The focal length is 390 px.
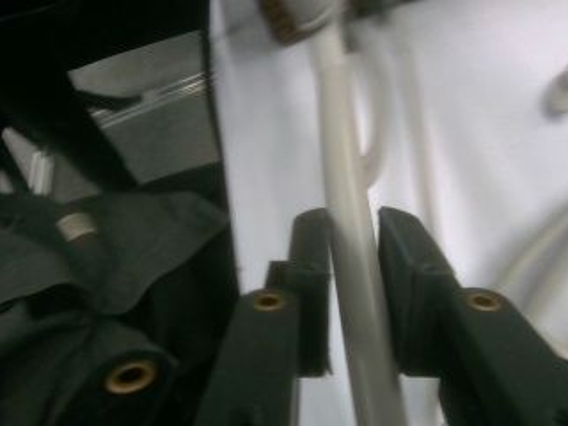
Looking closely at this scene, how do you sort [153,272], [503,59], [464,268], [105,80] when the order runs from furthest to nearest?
[105,80], [153,272], [503,59], [464,268]

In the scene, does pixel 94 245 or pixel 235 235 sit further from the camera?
pixel 94 245

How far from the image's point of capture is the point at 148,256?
377 mm

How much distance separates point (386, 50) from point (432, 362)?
310 mm

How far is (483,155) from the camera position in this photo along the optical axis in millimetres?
255

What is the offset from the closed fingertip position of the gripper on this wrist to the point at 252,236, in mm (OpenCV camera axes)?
(-40, 11, 170)

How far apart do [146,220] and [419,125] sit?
11.08 inches

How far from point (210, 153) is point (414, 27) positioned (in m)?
0.940

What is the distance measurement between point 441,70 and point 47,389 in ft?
1.288

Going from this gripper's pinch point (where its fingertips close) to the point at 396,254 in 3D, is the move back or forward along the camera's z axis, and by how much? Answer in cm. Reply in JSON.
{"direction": "back", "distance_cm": 2.6}

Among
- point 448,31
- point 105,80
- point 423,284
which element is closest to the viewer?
point 423,284

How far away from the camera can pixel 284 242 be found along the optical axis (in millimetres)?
271

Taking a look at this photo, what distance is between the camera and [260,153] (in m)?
0.315

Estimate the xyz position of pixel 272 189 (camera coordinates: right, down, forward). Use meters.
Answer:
(-0.008, -0.018, 0.295)

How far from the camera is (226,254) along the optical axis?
372 millimetres

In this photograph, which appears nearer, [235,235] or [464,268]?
[464,268]

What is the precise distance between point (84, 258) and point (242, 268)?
186 millimetres

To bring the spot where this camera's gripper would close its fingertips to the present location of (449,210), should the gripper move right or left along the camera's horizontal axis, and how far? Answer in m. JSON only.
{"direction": "right", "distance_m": 0.090}

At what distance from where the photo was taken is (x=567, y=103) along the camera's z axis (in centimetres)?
25.0

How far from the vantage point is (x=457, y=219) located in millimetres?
240

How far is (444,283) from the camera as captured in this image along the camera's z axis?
72 millimetres

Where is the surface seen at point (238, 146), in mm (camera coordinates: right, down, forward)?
(-37, -55, 325)

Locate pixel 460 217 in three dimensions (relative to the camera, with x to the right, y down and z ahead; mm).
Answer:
(114, 3, 240)

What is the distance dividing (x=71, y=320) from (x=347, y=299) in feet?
0.989

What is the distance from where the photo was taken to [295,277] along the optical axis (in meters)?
0.076

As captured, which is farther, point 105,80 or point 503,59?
point 105,80

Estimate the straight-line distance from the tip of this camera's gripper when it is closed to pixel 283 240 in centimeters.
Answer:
16.3
